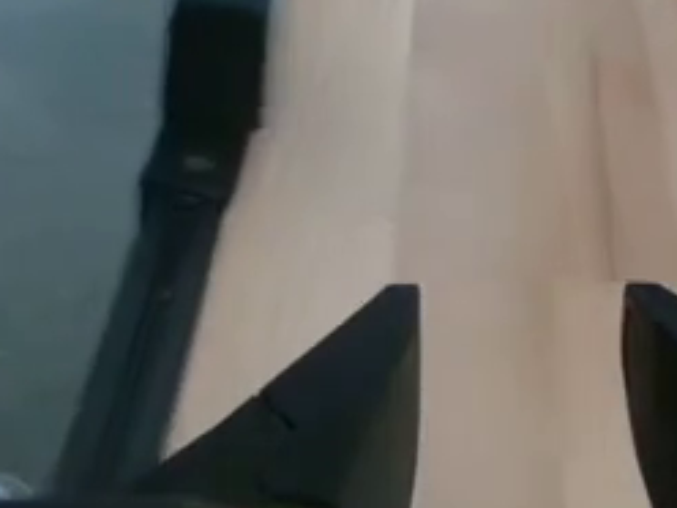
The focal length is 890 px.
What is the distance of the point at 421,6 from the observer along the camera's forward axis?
12.12 inches

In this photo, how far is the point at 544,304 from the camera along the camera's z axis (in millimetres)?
243

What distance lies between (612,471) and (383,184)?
9.9cm

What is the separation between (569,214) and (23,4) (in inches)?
48.18

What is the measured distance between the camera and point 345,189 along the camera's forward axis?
251 millimetres

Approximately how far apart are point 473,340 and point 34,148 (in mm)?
1032

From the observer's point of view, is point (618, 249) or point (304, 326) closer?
point (304, 326)

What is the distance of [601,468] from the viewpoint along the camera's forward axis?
217 mm

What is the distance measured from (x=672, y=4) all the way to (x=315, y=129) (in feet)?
0.594

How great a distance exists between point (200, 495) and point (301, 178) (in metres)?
0.193

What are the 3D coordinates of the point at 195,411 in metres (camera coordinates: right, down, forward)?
(-0.031, 0.034, 0.205)

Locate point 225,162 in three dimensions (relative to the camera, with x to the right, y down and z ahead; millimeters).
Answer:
(-30, -25, 245)

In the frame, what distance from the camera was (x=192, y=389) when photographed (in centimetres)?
20.8

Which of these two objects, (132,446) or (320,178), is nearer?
(132,446)

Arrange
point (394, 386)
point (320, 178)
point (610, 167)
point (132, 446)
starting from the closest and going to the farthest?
point (394, 386)
point (132, 446)
point (320, 178)
point (610, 167)

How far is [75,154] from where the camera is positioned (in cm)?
116.3

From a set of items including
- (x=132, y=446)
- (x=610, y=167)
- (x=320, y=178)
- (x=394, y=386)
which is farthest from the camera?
(x=610, y=167)

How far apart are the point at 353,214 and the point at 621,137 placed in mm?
105

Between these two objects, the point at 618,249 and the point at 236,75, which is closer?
the point at 236,75

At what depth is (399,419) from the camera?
0.085 m

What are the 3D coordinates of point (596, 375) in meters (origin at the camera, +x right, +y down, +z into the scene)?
(0.069, 0.032, 0.233)

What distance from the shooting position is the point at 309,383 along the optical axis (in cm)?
7.9

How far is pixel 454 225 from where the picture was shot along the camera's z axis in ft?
0.826
